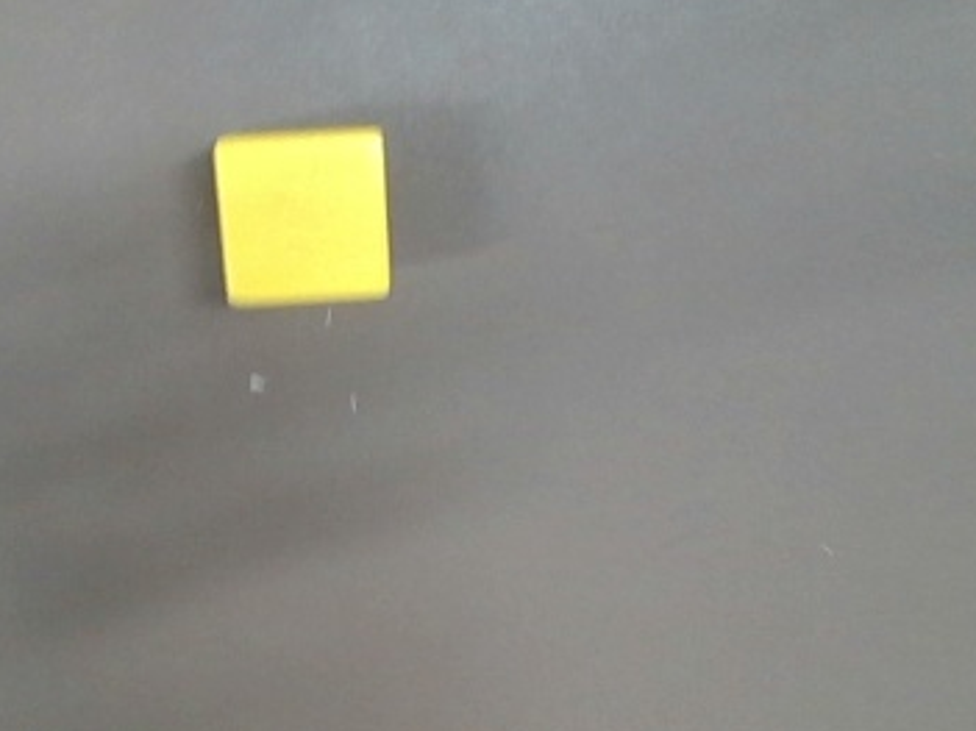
Tell me if the block seen at [301, 215] would slide into a 3 centimetres opening without touching the sides. (yes/no)
no

